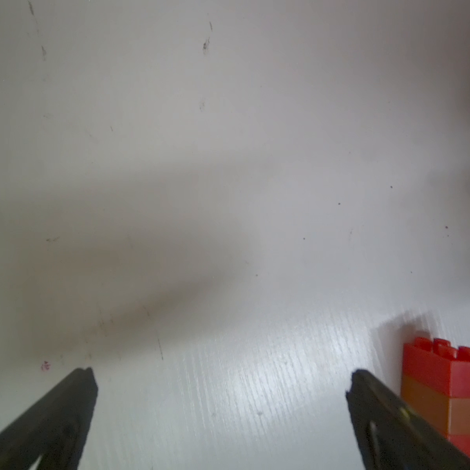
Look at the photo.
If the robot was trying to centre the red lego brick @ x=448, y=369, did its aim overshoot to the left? yes
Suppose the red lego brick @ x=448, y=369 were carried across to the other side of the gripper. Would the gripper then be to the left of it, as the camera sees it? no
